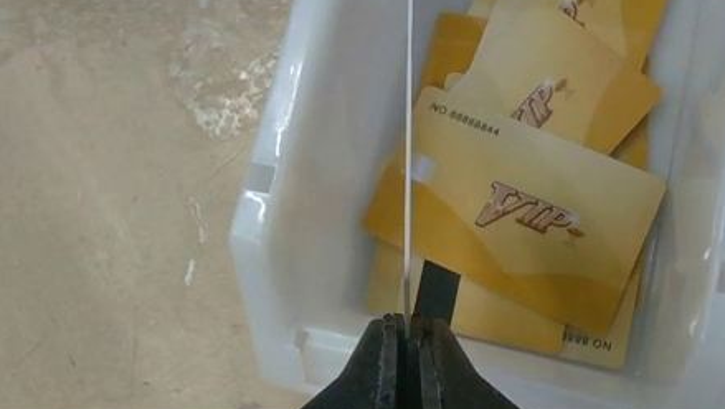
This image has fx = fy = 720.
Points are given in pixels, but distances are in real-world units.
As the crow flies, pixel 648,350 to pixel 388,385 is 14.2 cm.
Pixel 648,350 sits 21.4 cm from the camera.
The camera is separated from pixel 704,108 by 20.3 cm.
When pixel 388,385 and pixel 696,208 are compared by distance to the camera, the closer is pixel 388,385.
Pixel 704,108 and pixel 674,202 sit about 3.2 cm from each other.
Measured point to point, pixel 696,208 and pixel 151,94 are 19.9 cm apart.
Looking through the camera, pixel 674,202 is about 21.8 cm away.
Pixel 383,282 has a depth from the camera of 24.6 cm.
